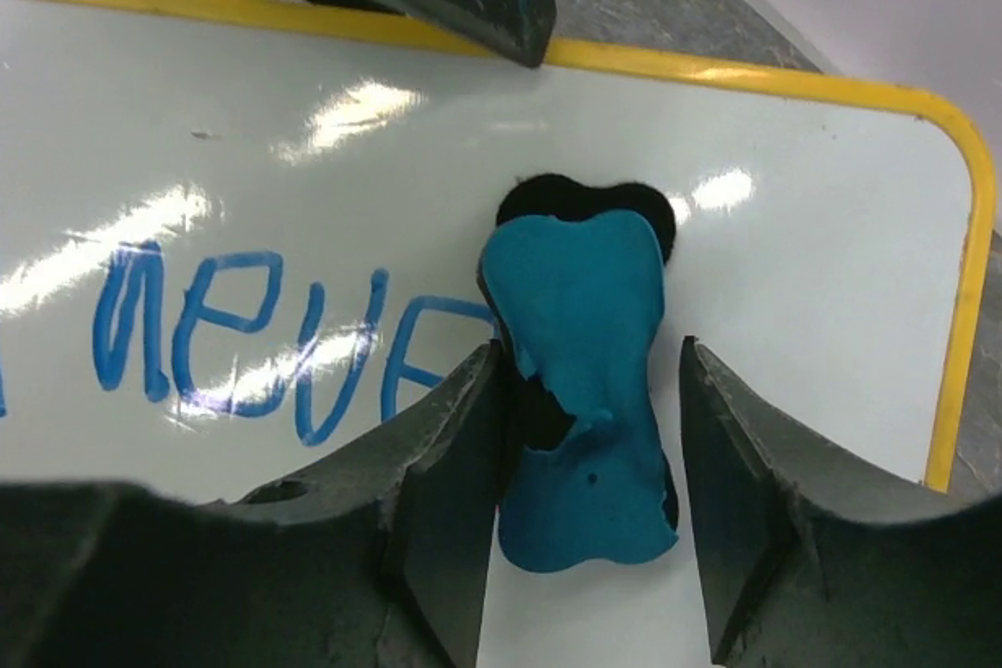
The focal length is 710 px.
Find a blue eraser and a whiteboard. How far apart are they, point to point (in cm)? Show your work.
Blue eraser: at (567, 272), depth ≈ 13.0 cm
Whiteboard: at (256, 150), depth ≈ 14.0 cm
Offset across the image ≈ 6.7 cm
Depth offset = 14.0 - 13.0 = 1.0 cm
Total distance = sqrt(offset across the image^2 + depth offset^2) = sqrt(6.7^2 + 1.0^2) = 6.8 cm
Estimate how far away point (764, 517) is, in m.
0.07
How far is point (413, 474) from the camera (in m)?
0.08
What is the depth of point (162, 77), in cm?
13.5
